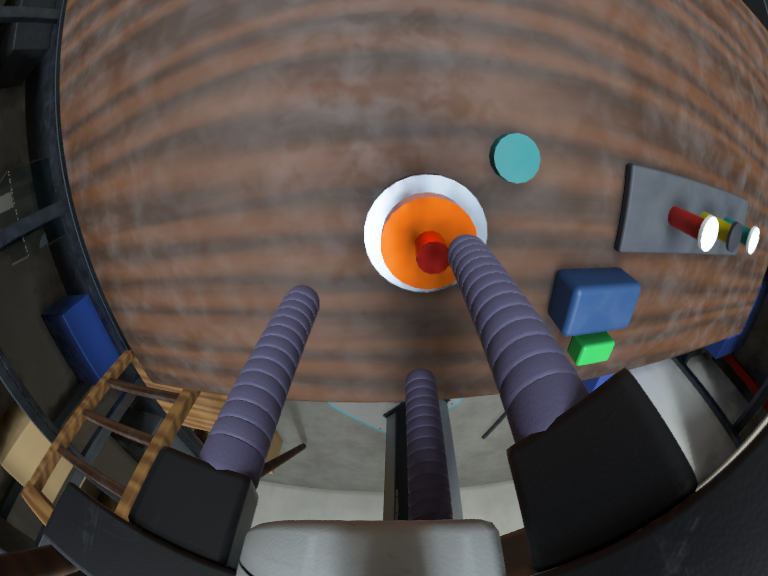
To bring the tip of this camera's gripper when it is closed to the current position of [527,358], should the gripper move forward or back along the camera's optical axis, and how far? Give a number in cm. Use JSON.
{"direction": "back", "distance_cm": 8.9}

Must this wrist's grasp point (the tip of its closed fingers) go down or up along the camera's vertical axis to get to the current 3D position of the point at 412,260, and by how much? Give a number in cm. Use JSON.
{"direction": "up", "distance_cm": 3.3}

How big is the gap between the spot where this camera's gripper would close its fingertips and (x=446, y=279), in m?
0.117

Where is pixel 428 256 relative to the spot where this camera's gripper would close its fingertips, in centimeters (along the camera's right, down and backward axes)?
(2.6, -3.4, -6.8)

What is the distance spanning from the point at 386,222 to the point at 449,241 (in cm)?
5.3

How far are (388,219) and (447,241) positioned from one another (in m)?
0.051

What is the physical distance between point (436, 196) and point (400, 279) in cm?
7.5

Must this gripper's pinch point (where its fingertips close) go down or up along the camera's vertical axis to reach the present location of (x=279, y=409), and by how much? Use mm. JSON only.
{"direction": "down", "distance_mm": 25}

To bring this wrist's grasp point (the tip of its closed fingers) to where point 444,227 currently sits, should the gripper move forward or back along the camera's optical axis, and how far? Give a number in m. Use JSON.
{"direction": "forward", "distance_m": 0.084}

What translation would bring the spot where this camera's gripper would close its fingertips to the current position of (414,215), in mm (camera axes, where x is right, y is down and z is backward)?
(18, -67, -80)

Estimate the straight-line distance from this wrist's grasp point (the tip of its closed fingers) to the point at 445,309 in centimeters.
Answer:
17.3

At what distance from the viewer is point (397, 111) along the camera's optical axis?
21.3 cm

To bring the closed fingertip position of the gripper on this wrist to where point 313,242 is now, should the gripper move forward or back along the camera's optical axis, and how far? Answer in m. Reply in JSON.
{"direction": "forward", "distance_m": 0.131}

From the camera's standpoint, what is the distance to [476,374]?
349mm

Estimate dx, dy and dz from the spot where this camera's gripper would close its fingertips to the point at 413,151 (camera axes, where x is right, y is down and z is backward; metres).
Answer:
(0.019, -0.127, -0.089)

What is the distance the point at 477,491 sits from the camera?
2.061 m

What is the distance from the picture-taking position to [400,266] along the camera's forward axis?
0.242 m

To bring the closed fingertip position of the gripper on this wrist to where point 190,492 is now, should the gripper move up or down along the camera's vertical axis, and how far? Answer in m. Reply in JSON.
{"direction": "down", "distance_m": 0.034}

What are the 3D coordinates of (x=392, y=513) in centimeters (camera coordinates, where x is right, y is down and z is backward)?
(2.8, 73.4, -75.7)

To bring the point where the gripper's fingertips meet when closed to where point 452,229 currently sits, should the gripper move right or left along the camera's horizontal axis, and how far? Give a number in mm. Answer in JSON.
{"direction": "right", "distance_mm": 49}
